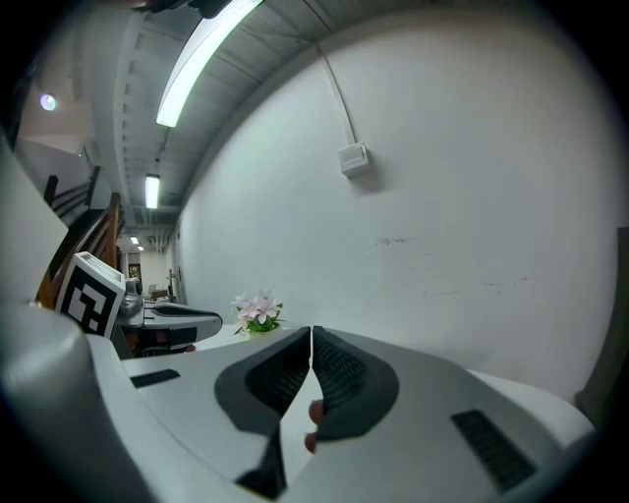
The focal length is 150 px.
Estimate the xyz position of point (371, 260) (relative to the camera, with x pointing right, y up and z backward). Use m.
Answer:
(0.160, -0.025, -0.406)

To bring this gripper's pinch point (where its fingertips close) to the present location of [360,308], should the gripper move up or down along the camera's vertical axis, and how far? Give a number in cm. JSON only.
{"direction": "down", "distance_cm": 11.9}

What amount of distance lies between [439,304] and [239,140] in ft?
4.666

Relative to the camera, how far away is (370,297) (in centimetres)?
40.7

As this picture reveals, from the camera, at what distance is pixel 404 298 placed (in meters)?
0.352

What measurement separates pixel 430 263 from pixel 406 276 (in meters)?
0.071

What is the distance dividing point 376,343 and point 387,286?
0.181 metres

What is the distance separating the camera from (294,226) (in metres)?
0.570

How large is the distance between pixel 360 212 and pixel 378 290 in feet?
0.757

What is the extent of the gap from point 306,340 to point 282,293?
0.547 metres

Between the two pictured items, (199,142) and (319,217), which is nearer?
(319,217)

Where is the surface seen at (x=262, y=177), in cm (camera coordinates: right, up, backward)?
(-26.5, 38.4, -69.1)

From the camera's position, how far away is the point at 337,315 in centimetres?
46.7

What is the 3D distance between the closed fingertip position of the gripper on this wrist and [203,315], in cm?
16.0

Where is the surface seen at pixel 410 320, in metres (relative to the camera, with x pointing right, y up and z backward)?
(0.258, -0.185, -0.339)

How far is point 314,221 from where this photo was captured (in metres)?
0.514

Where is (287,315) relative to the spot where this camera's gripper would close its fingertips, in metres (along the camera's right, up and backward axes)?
(-0.110, -0.221, -0.497)

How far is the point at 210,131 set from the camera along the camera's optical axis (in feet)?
3.850

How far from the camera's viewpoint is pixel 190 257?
5.753ft

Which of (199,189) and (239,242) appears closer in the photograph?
(239,242)

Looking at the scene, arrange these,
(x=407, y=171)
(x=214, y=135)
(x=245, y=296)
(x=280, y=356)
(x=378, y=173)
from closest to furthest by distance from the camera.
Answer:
(x=280, y=356) → (x=407, y=171) → (x=378, y=173) → (x=245, y=296) → (x=214, y=135)

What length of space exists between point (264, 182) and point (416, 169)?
0.643m

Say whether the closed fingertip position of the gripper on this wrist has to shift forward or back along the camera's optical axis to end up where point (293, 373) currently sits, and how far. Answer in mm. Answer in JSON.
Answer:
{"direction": "back", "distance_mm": 24}

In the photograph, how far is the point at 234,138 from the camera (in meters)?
0.940

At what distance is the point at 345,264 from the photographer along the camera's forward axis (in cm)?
45.2

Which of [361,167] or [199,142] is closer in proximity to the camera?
[361,167]

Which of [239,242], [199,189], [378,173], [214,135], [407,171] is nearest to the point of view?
[407,171]
